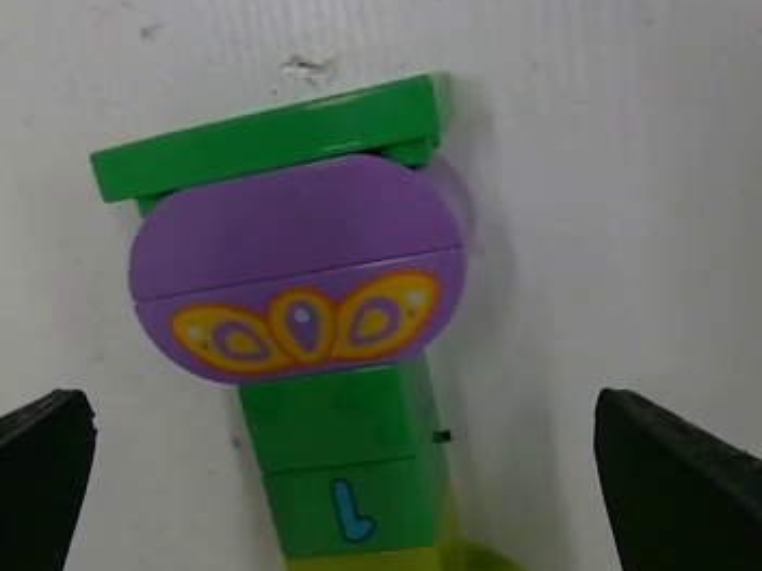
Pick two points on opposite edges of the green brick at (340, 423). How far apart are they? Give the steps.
Actual size: about 1.8 cm
Edge pixels: (332, 372), (347, 464)
Size in the image = sqrt((347 - 332)^2 + (464 - 372)^2) = 93 px
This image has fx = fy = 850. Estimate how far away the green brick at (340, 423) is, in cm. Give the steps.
Distance = focal length * actual size / size in the image = 850 * 1.8 / 93 = 16.5 cm
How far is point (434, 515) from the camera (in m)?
0.165
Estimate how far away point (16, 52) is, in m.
0.181
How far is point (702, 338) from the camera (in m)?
0.173
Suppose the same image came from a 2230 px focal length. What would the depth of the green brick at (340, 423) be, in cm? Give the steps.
Distance = focal length * actual size / size in the image = 2230 * 1.8 / 93 = 43.2 cm
